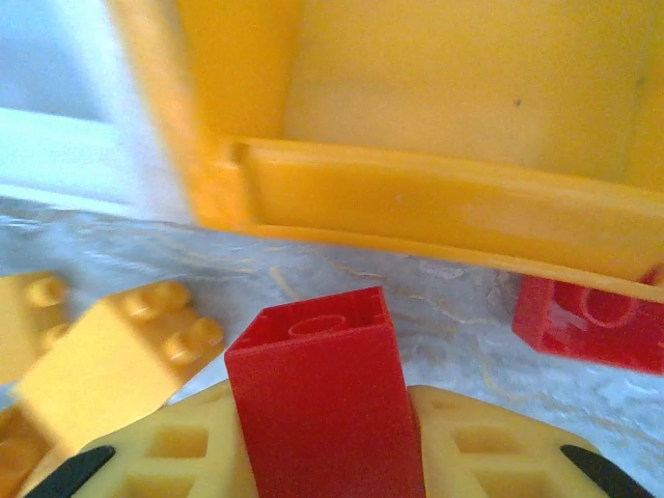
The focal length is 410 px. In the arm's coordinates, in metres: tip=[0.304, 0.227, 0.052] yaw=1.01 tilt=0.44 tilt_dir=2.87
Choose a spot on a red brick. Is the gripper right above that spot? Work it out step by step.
Red brick: pixel (324, 399)
Going straight down, the gripper lands at: (338, 402)
Gap right in the picture ≈ 0.002 m
Gap up in the picture ≈ 0.010 m
Picture right, in the arm's axes = (cos(yaw), sin(yaw)) = (cos(1.01), sin(1.01)) = (0.532, 0.847)
Picture up, in the arm's axes = (-sin(yaw), cos(yaw)) = (-0.847, 0.532)
Move = gap right × picture right + gap up × picture up = 0.002 × (0.532, 0.847) + 0.010 × (-0.847, 0.532) = (-0.007, 0.007) m
Target = tip + move = (0.304, 0.227) + (-0.007, 0.007) = (0.297, 0.234) m
Length of the move = √((-0.007)² + 0.007²) = 0.010 m
Lined up (within 0.02 m)? 0.010 < 0.02, so yes
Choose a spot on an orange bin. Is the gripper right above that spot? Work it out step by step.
Orange bin: pixel (415, 202)
Going straight down, the gripper lands at: (338, 402)
Gap right in the picture ≈ 0.018 m
Gap up in the picture ≈ 0.044 m
Picture right, in the arm's axes = (cos(yaw), sin(yaw)) = (cos(1.01), sin(1.01)) = (0.532, 0.847)
Picture up, in the arm's axes = (-sin(yaw), cos(yaw)) = (-0.847, 0.532)
Move = gap right × picture right + gap up × picture up = 0.018 × (0.532, 0.847) + 0.044 × (-0.847, 0.532) = (-0.028, 0.039) m
Target = tip + move = (0.304, 0.227) + (-0.028, 0.039) = (0.276, 0.266) m
Length of the move = √((-0.028)² + 0.039²) = 0.048 m
Lined up (within 0.02 m)? 0.048 ≥ 0.02, so no
